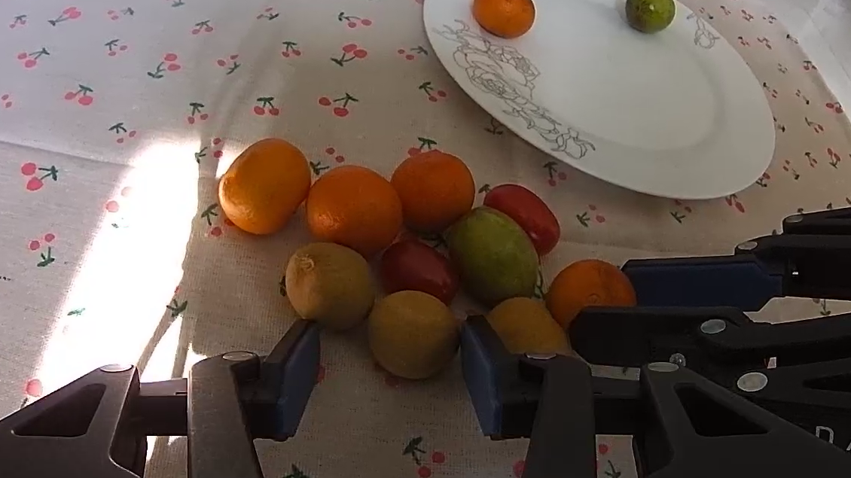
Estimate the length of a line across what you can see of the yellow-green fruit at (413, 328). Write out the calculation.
Physical size ≈ 2.6 cm
Edge pixels: (413, 290), (413, 380)
Apparent size = 380 - 290 = 90 px
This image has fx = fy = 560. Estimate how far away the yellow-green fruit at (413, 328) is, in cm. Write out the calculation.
Depth = focal length × physical size / apparent size = 560 × 2.6 / 90 = 16.2 cm
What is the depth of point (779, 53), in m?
0.354
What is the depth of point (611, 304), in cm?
16.6
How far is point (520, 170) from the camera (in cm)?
23.2
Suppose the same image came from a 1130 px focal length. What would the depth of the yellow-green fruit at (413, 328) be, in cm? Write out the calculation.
Depth = focal length × physical size / apparent size = 1130 × 2.6 / 90 = 32.6 cm
